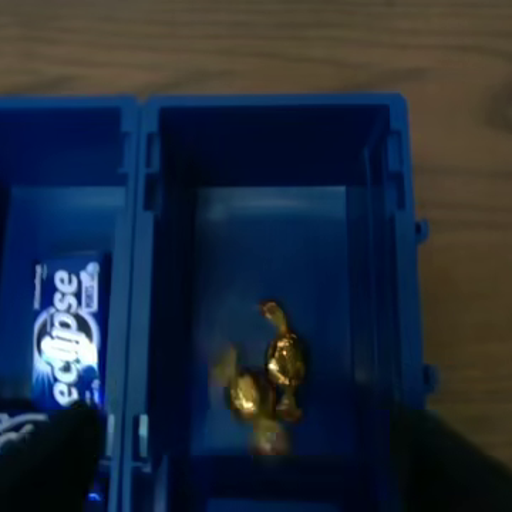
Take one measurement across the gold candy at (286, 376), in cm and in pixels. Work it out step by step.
Real size ≈ 5.4 cm
Edge pixels: (280, 309), (291, 421)
Apparent size = √((291 - 280)² + (421 - 309)²) = 113 px
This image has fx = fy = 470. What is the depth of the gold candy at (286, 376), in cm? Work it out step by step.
Distance = focal length · real size / apparent size = 470 · 5.4 / 113 = 22.5 cm
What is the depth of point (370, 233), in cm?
19.8
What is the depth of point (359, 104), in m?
0.174
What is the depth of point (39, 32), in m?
0.275
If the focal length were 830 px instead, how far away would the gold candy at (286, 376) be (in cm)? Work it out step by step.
Distance = focal length · real size / apparent size = 830 · 5.4 / 113 = 39.7 cm
